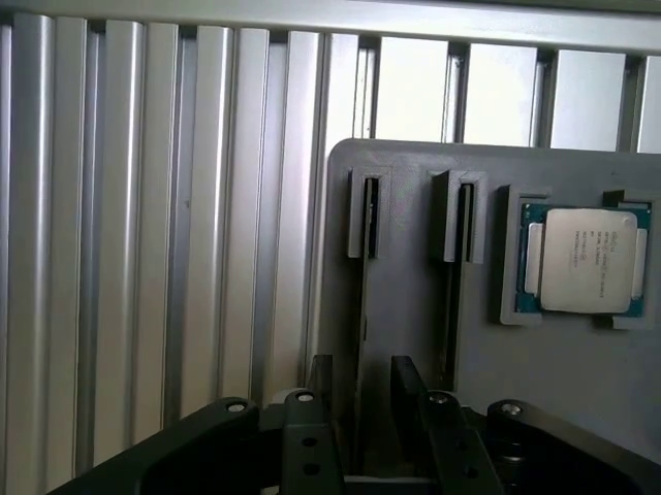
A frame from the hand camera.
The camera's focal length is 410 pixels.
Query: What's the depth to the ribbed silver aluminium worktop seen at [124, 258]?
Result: 183 mm
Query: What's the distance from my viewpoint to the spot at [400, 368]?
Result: 141 mm
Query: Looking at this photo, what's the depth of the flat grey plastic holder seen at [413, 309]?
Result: 177 mm
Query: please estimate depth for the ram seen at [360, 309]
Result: 170 mm
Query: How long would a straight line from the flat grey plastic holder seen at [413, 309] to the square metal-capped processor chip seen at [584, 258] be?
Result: 71 mm
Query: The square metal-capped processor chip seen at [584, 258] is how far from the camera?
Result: 162 mm
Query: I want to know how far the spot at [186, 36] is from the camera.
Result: 182 mm
